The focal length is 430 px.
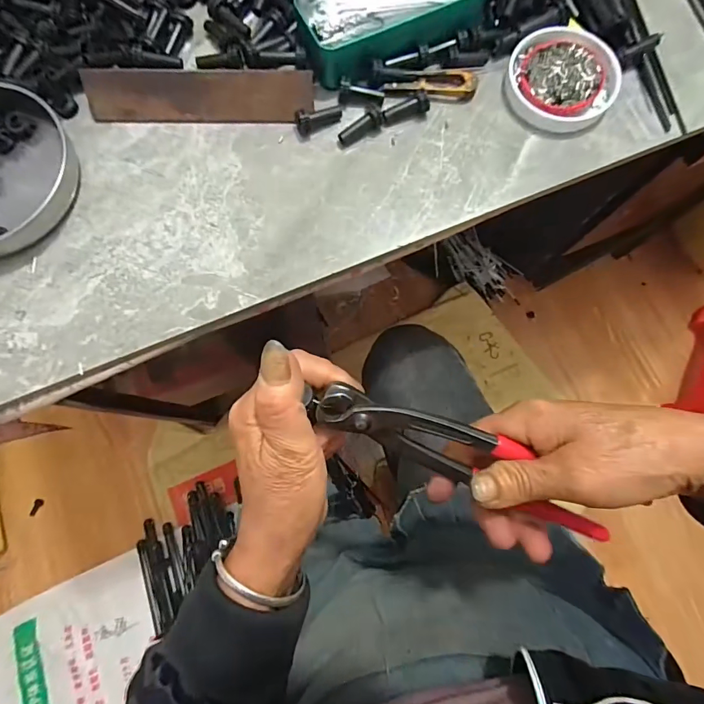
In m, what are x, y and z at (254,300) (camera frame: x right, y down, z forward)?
(-0.074, -0.039, 0.323)

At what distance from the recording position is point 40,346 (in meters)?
0.32

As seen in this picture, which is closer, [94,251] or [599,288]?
[94,251]

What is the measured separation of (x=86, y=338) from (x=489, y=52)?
409 millimetres

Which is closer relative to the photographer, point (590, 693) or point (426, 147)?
point (590, 693)

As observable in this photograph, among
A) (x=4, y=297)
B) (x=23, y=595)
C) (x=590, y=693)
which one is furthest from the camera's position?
(x=23, y=595)

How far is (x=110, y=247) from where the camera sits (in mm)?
334

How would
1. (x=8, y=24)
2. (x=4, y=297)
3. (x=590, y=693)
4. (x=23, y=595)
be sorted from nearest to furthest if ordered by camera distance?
(x=590, y=693) < (x=4, y=297) < (x=8, y=24) < (x=23, y=595)

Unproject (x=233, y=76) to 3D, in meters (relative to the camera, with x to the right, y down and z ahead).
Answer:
(-0.096, -0.223, 0.344)

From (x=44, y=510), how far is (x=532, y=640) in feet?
4.01

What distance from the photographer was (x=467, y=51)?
1.193 ft

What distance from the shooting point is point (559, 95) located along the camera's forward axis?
35.1cm

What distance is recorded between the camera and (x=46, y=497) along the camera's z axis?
1095 mm

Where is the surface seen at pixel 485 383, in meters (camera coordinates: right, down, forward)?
(0.356, 0.085, 1.129)

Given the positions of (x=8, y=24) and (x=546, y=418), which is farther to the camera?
(x=8, y=24)

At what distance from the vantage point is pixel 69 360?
315 millimetres

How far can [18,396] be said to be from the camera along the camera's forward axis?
311 millimetres

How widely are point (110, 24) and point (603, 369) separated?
1.22 m

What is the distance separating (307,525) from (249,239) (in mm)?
218

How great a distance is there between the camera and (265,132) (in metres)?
0.36

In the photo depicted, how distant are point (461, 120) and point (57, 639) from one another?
1.34 m

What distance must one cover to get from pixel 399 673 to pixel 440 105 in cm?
43.9

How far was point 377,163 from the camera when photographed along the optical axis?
0.35 meters
